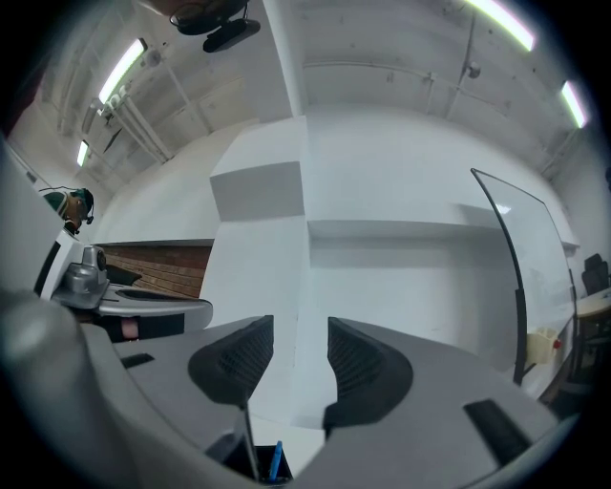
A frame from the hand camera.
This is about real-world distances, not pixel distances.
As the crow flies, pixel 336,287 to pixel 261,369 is 54.9 cm.
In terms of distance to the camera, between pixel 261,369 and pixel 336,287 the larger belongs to pixel 336,287.
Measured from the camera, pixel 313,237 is 68.4 cm away.
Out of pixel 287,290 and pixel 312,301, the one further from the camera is pixel 312,301.
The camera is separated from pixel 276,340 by 37.9 cm.
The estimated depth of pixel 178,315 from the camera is 8.4 cm.
